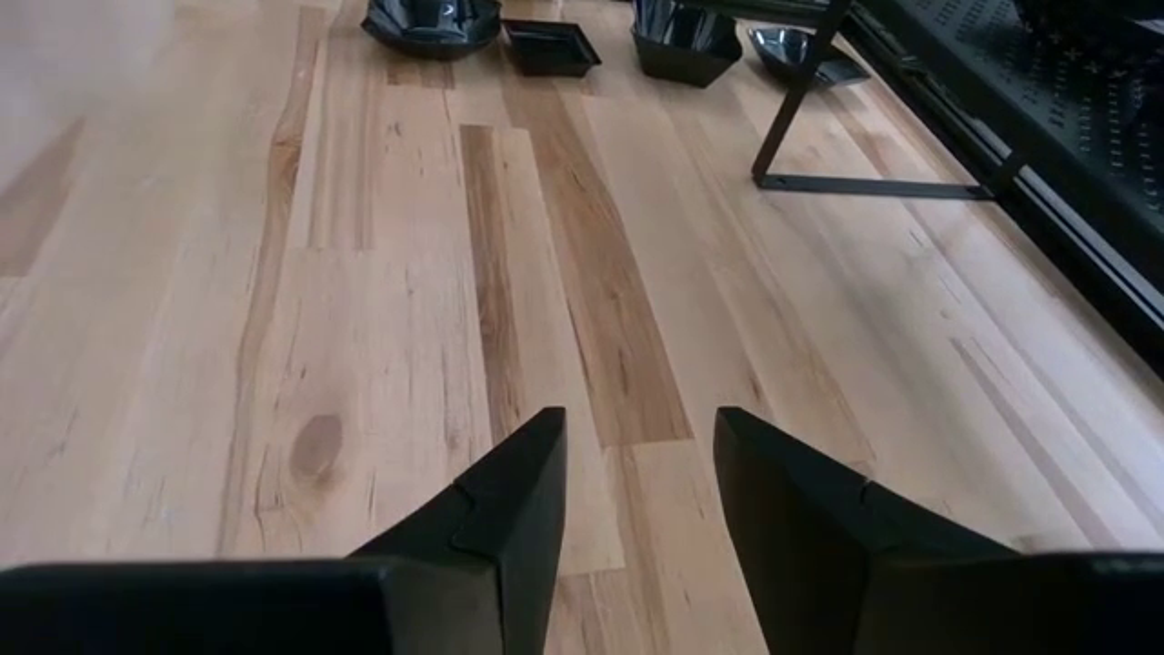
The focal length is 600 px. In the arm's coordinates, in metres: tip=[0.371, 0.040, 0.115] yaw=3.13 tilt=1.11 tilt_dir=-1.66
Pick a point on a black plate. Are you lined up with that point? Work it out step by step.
Black plate: pixel (551, 46)
Spot straight below the gripper: (572, 638)
Error right in the image ≈ -0.033 m
Error up in the image ≈ 0.393 m
Image right, in the arm's axes = (cos(yaw), sin(yaw)) = (cos(3.13), sin(3.13)) = (-1.000, 0.012)
Image up, in the arm's axes = (-sin(yaw), cos(yaw)) = (-0.012, -1.000)
Move = error right · image right + error up · image up = -0.033 · (-1.000, 0.012) + 0.393 · (-0.012, -1.000) = (0.028, -0.393) m
New position = tip + move = (0.371, 0.040) + (0.028, -0.393) = (0.399, -0.353) m
Length of the move = √(0.028² + (-0.393)²) = 0.394 m
Lined up (within 0.02 m)? 0.394 ≥ 0.02, so no
